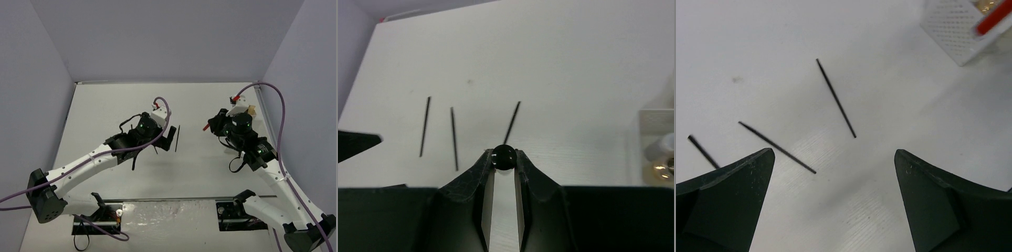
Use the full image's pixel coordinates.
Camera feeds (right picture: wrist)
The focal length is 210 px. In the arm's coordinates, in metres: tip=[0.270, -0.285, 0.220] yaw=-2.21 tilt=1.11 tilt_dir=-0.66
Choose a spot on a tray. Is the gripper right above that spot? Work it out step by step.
Tray: pixel (949, 31)
Going straight down, the gripper lands at: (832, 165)
Error right in the image ≈ 0.198 m
Error up in the image ≈ 0.228 m
Image right, in the arm's axes = (cos(yaw), sin(yaw)) = (cos(-2.21), sin(-2.21)) = (-0.597, -0.803)
Image up, in the arm's axes = (-sin(yaw), cos(yaw)) = (0.803, -0.597)
Move = error right × image right + error up × image up = 0.198 × (-0.597, -0.803) + 0.228 × (0.803, -0.597) = (0.065, -0.295) m
Target = tip + move = (0.270, -0.285) + (0.065, -0.295) = (0.335, -0.580) m
Distance to move = √(0.065² + (-0.295)²) = 0.302 m
Lined up (within 0.02 m)? 0.302 ≥ 0.02, so no
